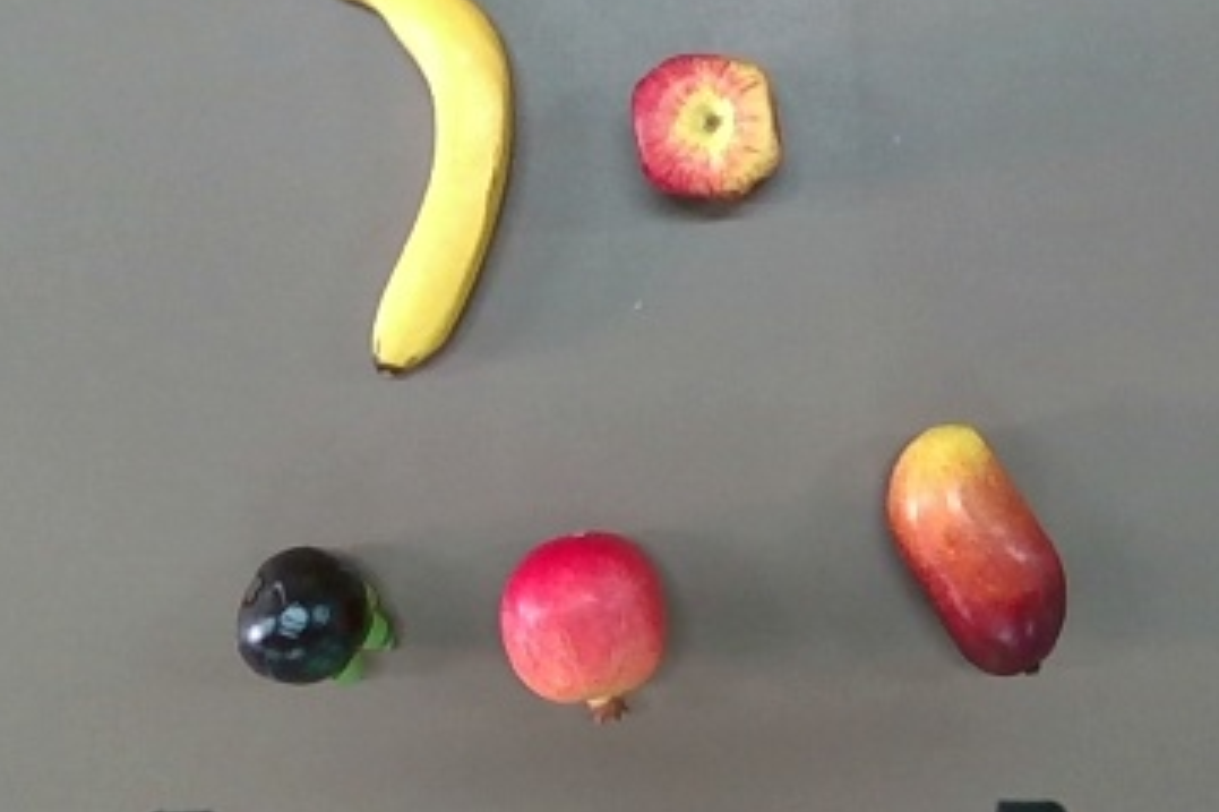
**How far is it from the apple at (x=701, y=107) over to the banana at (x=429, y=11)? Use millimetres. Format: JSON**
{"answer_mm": 137}

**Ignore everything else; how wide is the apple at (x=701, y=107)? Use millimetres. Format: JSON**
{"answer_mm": 62}

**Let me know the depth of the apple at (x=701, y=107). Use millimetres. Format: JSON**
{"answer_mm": 569}

